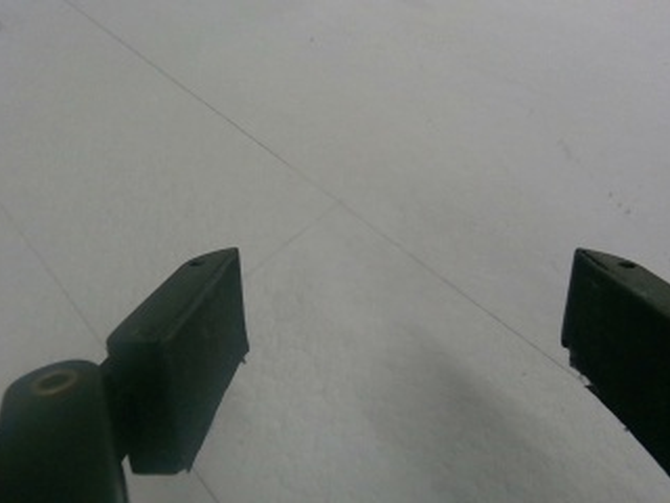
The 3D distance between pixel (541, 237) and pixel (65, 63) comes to 24.6 centimeters.
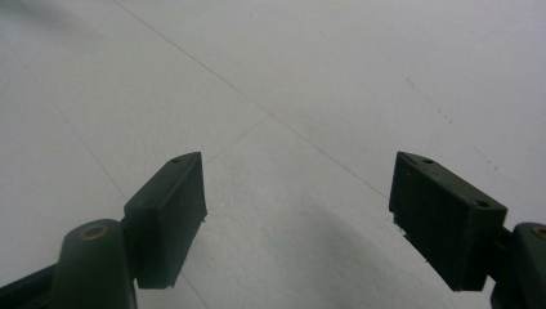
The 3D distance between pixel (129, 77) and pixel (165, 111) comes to 4.7 centimeters.
